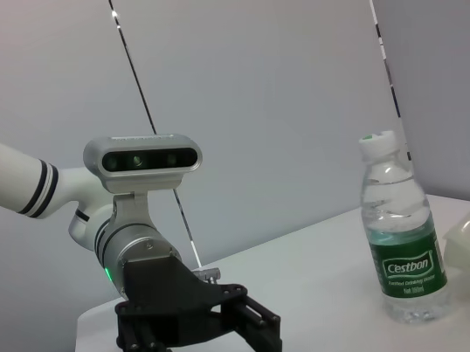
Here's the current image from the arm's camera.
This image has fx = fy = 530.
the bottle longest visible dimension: 180 mm
